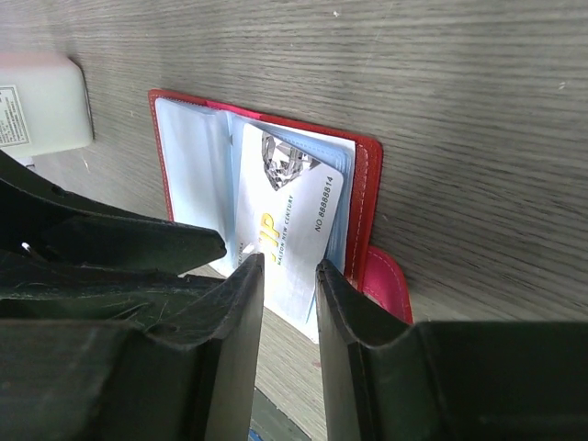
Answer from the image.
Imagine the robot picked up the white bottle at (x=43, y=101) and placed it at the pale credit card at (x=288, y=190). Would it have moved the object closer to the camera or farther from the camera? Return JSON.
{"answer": "closer"}

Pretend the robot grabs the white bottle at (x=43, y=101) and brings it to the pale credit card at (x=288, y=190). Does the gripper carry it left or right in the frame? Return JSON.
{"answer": "right"}

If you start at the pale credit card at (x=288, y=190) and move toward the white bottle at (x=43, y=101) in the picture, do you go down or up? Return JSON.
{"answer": "up"}

